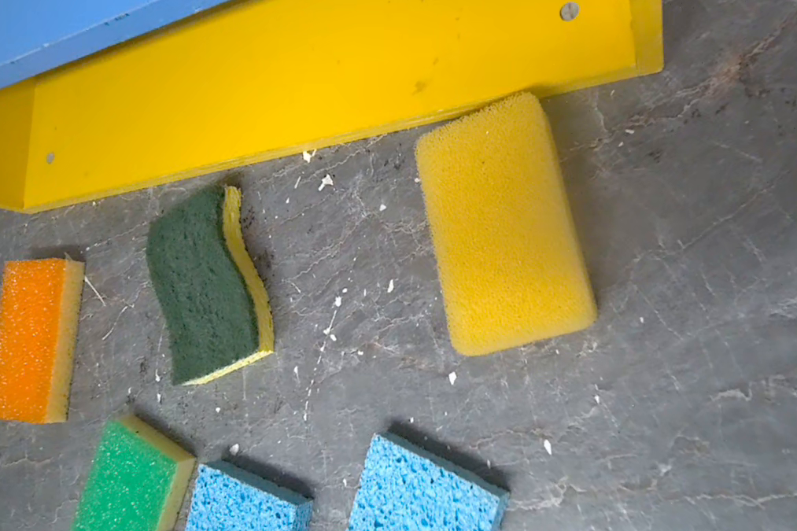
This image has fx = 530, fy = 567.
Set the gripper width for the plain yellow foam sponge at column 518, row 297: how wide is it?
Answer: Looks like 70mm.
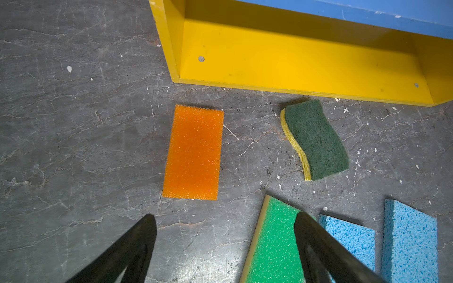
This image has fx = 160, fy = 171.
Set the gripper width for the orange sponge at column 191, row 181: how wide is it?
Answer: Looks like 67mm.
